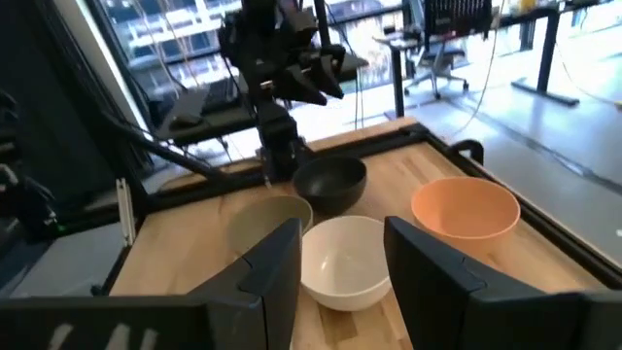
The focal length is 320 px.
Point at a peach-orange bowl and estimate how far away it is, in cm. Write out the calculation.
Pixel: (465, 208)
Edge pixels: (421, 188), (510, 233)
Size in the image = √((510 - 421)² + (233 - 188)²) = 100 px
Actual size ≈ 15.0 cm
Depth = focal length × actual size / size in the image = 320 × 15.0 / 100 = 48.0 cm
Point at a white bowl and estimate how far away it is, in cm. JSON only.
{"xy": [346, 282], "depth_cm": 47.5}
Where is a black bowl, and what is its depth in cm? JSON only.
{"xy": [328, 180], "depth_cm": 68.9}
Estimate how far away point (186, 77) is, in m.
3.460
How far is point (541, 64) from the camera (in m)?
3.004
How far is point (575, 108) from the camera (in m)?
2.609
